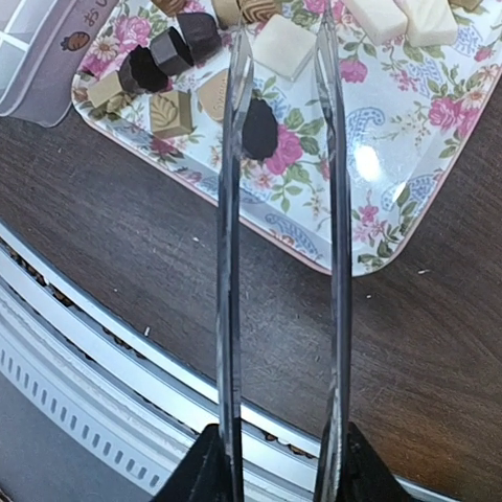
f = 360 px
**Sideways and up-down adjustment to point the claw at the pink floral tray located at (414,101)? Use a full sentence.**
Pointing the fingers straight at the pink floral tray calls for a shift of 70 mm to the right and 91 mm up.

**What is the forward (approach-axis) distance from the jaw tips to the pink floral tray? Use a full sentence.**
Only counting the approach direction, the pink floral tray is forward of the fingertip plane by 118 mm.

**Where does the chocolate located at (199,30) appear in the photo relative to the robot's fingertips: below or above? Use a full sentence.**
In the photo, the chocolate located at (199,30) is above the robot's fingertips.

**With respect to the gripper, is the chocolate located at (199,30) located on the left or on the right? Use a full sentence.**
Horizontally, the chocolate located at (199,30) is offset from the gripper to the left.

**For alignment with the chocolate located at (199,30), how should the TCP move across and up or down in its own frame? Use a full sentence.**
Aligning the claw with the chocolate located at (199,30) in gripper coordinates takes 40 mm to the left and 126 mm up.

